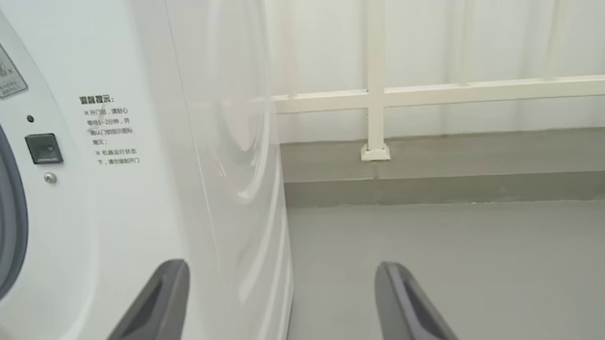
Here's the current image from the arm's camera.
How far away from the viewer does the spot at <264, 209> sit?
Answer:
611 millimeters
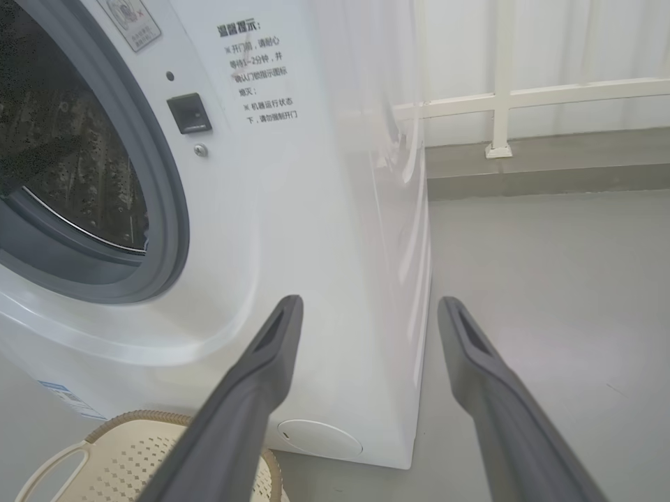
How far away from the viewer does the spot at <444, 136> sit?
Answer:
1145 millimeters
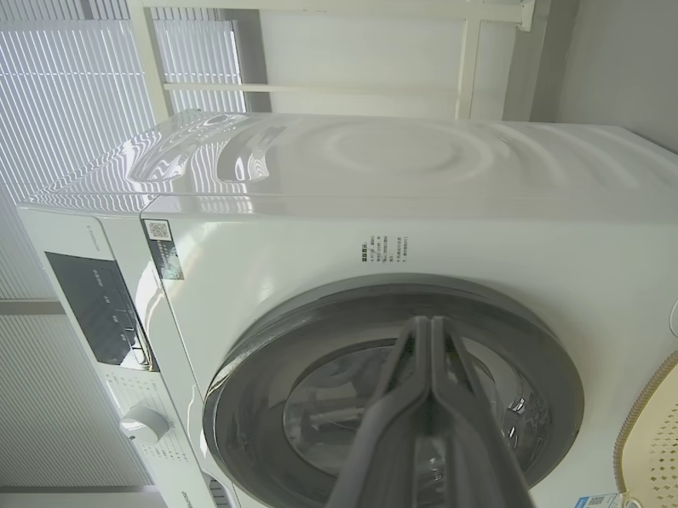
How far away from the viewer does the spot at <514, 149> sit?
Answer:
620 millimeters
